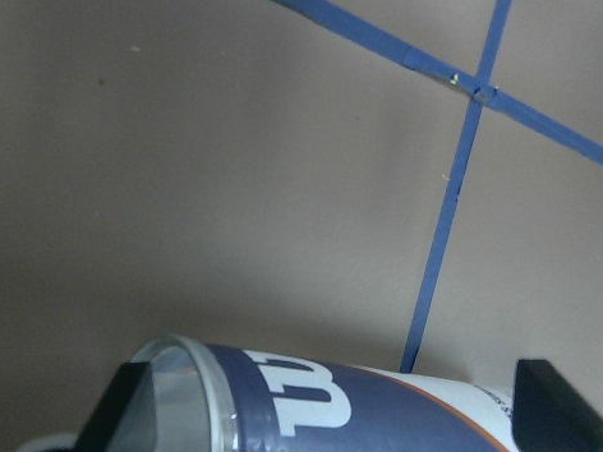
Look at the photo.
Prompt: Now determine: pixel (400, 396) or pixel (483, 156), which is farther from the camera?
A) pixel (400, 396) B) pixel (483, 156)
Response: B

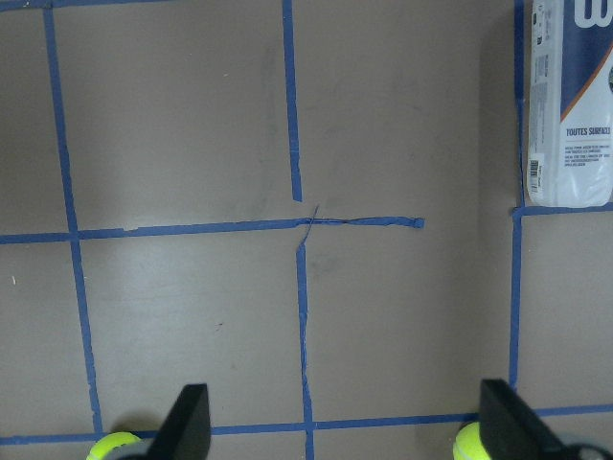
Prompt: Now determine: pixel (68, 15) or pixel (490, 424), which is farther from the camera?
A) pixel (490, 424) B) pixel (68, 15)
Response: B

